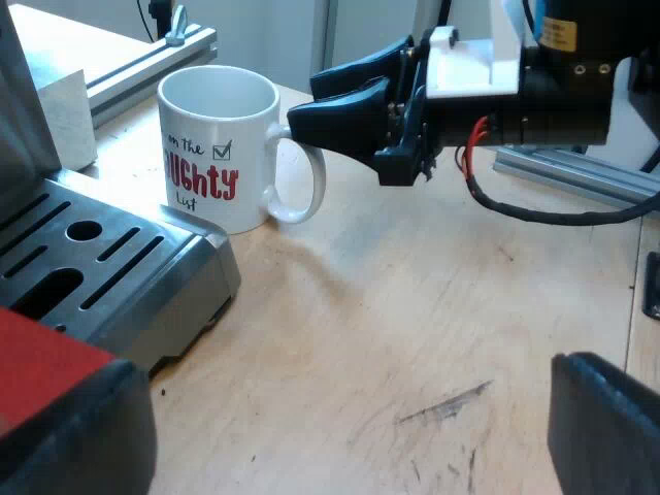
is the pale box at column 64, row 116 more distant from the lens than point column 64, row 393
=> yes
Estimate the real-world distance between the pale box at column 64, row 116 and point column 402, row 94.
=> approx. 0.249 metres
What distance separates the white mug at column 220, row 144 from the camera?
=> approx. 0.404 metres
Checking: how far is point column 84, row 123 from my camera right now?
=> approx. 0.476 metres
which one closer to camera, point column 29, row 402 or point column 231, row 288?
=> point column 29, row 402
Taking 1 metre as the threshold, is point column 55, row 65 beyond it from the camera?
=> no
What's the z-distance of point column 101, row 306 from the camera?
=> approx. 0.310 metres
